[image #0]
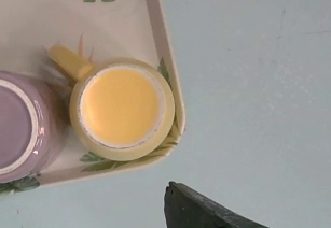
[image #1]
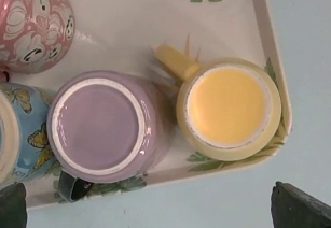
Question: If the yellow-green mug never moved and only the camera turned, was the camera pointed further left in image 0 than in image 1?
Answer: No

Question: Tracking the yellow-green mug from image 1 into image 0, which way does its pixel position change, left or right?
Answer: Left

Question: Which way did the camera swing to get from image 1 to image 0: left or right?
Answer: Right

